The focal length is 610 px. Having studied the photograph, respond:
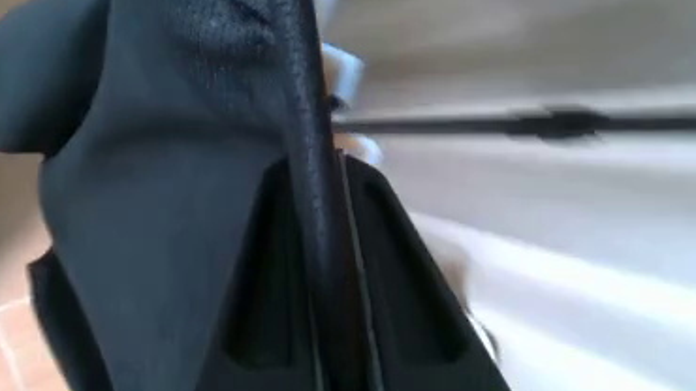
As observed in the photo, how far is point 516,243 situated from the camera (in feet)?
3.336

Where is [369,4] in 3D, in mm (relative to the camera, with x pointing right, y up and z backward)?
(37, 339, -1093)

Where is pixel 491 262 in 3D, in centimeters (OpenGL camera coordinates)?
(24.5, -11.6, -108.1)

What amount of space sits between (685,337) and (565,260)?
19.9 cm

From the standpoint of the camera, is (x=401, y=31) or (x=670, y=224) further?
(x=401, y=31)

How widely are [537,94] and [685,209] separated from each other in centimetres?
23.5

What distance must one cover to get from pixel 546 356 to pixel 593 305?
16.1cm

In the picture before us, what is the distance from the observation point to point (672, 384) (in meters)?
0.791

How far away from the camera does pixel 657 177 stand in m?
0.756

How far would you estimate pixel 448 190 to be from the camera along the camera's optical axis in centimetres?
113.3

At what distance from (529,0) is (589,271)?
14.87 inches

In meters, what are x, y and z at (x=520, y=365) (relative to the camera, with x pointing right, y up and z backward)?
(0.290, -0.290, -1.068)

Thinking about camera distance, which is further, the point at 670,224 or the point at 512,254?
the point at 512,254

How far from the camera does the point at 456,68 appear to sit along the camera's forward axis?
38.60 inches

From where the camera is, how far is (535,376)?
104.6 cm

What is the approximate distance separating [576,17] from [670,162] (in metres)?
0.200

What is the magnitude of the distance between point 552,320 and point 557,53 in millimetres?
416

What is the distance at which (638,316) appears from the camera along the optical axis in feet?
2.686

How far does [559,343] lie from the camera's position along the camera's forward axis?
0.976 meters

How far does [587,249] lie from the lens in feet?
2.888
